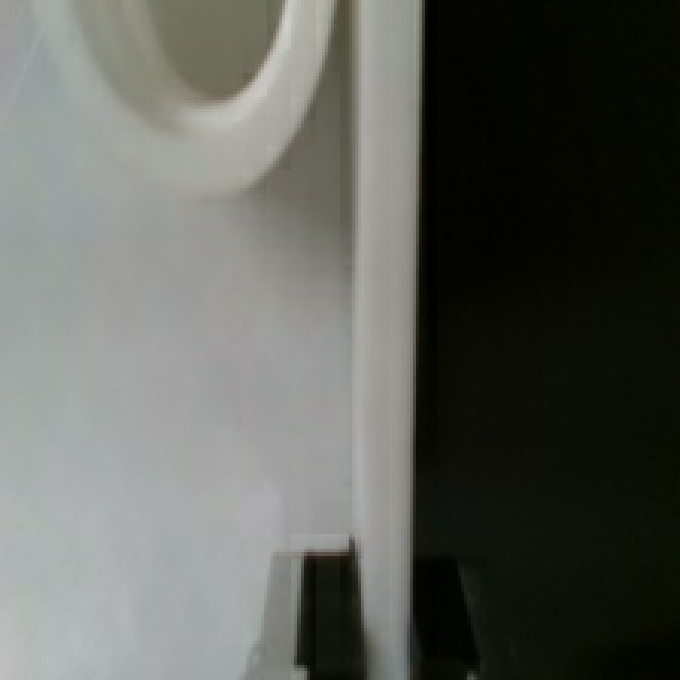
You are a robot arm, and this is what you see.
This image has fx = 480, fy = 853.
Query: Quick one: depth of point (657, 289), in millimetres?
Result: Around 99 millimetres.
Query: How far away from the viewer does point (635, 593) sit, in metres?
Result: Around 0.112 metres.
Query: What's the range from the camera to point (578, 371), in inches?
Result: Around 4.0 inches.
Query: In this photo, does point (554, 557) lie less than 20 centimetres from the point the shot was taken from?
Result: Yes.
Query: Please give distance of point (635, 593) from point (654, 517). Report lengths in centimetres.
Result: Around 1.1 centimetres.
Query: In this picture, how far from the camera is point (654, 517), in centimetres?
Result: Around 10.9 centimetres.
